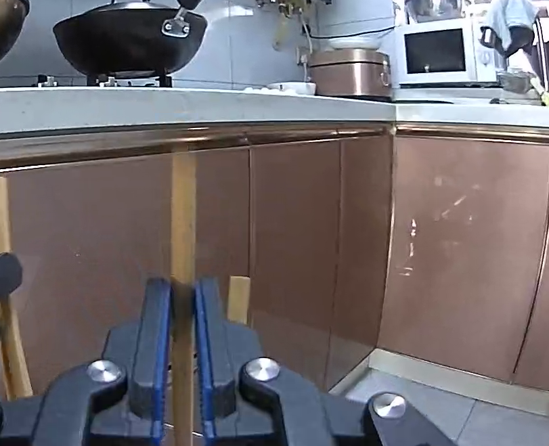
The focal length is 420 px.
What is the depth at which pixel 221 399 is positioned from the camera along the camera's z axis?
0.079 meters

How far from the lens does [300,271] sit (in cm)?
77.1

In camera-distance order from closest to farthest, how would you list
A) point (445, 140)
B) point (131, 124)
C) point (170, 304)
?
point (170, 304) → point (131, 124) → point (445, 140)

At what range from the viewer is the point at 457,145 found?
0.948 m

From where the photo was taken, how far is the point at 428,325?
42.85 inches

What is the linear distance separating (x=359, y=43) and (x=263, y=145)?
94.0 centimetres

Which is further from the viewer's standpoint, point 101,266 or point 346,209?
point 346,209

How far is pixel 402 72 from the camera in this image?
4.854 ft

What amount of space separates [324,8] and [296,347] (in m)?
1.383

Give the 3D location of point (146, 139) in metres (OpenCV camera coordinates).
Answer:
(-0.147, -0.097, 0.456)

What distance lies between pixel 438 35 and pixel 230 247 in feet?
4.072

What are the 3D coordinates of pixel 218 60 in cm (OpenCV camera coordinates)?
(-16.7, -52.0, 125.3)

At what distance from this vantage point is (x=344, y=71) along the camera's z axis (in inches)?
53.66

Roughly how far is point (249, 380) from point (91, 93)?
387 millimetres

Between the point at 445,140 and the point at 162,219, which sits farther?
the point at 445,140

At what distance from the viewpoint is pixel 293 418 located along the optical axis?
0.242 feet

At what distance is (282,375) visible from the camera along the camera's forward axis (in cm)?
8.7

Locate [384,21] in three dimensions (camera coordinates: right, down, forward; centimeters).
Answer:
(47.3, -77.1, 147.2)

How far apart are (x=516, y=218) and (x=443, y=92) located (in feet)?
2.253

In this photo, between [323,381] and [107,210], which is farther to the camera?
[323,381]

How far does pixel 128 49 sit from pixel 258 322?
1.739ft

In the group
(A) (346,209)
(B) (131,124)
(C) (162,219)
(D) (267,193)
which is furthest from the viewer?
(A) (346,209)

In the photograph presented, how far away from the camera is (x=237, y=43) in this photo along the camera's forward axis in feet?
4.288
